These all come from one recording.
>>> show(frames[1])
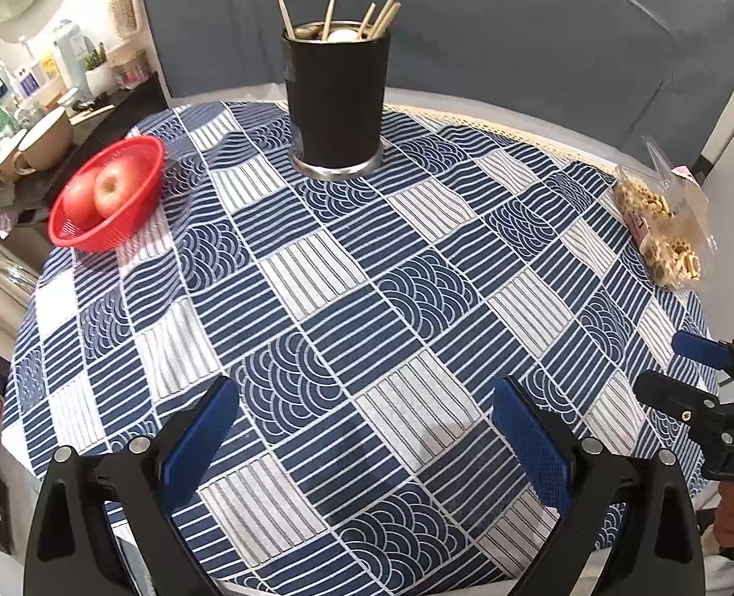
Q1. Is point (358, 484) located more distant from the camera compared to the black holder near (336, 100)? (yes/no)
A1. no

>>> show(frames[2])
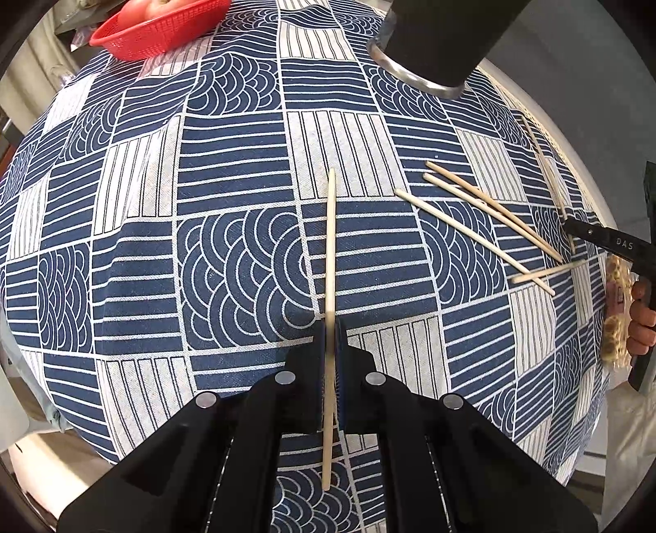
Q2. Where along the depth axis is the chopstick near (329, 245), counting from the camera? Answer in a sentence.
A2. The picture puts the chopstick near (329, 245) at a depth of 14.3 cm.

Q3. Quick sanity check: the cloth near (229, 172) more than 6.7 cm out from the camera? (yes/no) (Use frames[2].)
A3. yes

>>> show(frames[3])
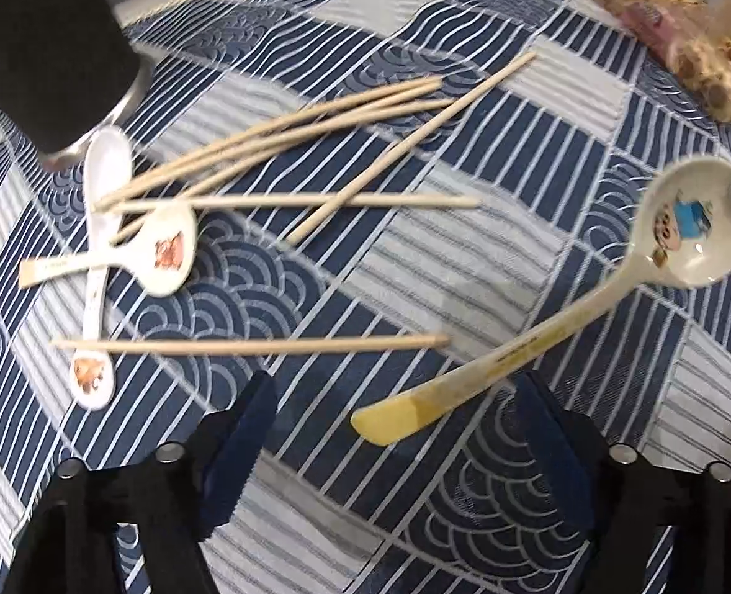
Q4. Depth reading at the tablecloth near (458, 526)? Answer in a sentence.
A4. The picture puts the tablecloth near (458, 526) at a depth of 12.2 cm.

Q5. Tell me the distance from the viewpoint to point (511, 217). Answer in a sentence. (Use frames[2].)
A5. The picture puts point (511, 217) at a depth of 18.7 cm.

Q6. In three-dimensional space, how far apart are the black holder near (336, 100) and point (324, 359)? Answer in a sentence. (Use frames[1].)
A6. The actual distance between the black holder near (336, 100) and point (324, 359) is close to 22.6 cm.

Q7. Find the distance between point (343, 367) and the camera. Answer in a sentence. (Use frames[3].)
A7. In camera coordinates, point (343, 367) has a depth of 14.3 cm.

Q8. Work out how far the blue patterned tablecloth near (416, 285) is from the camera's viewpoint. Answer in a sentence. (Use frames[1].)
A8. From the lens, the blue patterned tablecloth near (416, 285) is about 27.4 cm away.

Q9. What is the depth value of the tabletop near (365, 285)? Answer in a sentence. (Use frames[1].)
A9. Looking through the camera, the tabletop near (365, 285) is about 27.2 cm away.

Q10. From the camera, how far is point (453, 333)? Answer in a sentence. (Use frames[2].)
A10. The distance from the camera to point (453, 333) is 15.6 cm.

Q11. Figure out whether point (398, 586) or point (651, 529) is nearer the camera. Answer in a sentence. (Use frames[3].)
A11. Of the two, point (651, 529) and point (398, 586), the one nearest the camera is point (651, 529).

